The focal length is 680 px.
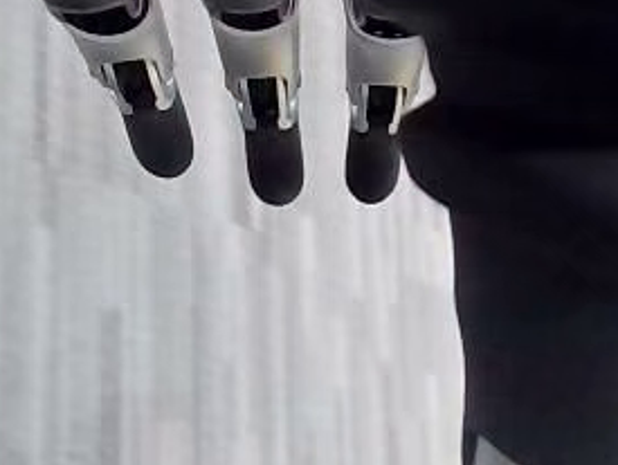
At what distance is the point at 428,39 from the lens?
0.207 feet

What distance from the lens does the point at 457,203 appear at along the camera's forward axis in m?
0.06

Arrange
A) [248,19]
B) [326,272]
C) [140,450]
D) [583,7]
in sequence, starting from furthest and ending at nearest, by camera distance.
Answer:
[326,272], [140,450], [248,19], [583,7]

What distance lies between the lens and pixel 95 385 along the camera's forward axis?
2.160ft

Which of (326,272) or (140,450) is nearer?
(140,450)

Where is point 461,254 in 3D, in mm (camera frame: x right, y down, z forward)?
(15, 2, 67)

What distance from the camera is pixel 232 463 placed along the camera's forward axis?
2.438ft

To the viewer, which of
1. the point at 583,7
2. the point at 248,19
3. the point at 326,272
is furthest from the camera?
the point at 326,272

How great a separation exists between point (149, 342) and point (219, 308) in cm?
9.3

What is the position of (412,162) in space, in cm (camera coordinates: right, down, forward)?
(1.1, -0.7, 6.9)

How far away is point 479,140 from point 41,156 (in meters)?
0.67

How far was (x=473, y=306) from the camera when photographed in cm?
7.0

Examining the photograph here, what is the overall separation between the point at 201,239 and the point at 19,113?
0.21 m

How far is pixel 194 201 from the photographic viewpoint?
0.78 metres

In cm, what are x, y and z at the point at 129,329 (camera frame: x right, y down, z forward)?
(-17.4, 9.7, 69.1)

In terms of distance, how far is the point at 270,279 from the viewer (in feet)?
2.73

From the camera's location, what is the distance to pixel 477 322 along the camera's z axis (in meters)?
0.07

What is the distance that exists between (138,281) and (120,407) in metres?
0.12

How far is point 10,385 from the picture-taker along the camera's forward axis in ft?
2.00

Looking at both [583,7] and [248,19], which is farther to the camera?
[248,19]

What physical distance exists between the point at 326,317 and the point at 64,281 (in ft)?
1.11
